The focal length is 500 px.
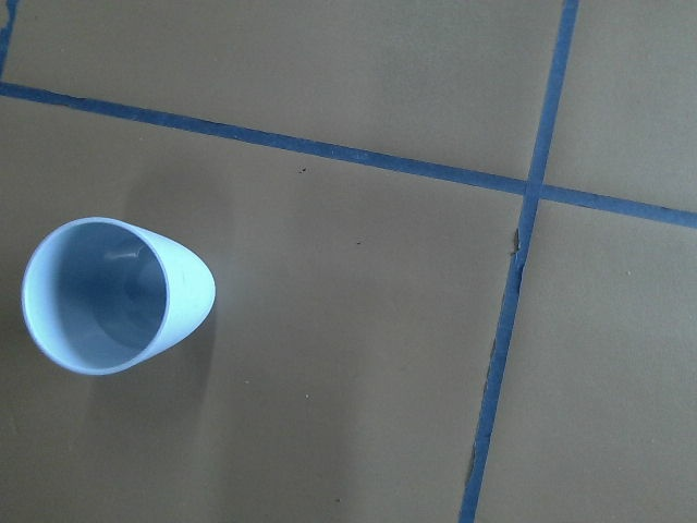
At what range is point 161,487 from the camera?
35.2 cm

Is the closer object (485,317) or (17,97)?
(485,317)

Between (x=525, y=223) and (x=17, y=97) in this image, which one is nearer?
(x=525, y=223)

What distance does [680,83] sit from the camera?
34.1cm

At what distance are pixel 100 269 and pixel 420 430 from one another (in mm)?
232

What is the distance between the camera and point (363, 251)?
350 millimetres

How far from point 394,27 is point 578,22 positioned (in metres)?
0.127

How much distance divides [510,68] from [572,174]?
85 mm

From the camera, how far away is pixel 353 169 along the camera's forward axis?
1.157 ft

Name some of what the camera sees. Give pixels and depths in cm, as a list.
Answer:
- cup (109, 293): 32.4 cm

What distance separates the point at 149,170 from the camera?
14.25 inches

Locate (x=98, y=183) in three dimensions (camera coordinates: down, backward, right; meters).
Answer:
(-0.055, -0.364, -0.182)

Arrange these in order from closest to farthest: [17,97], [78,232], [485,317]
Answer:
1. [78,232]
2. [485,317]
3. [17,97]

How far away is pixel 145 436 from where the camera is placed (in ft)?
1.163

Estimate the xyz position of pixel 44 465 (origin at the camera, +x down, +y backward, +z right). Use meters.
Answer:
(0.147, -0.358, -0.218)

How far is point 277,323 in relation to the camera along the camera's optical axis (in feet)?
1.155

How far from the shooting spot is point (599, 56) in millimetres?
345

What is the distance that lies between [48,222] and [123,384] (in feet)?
0.425
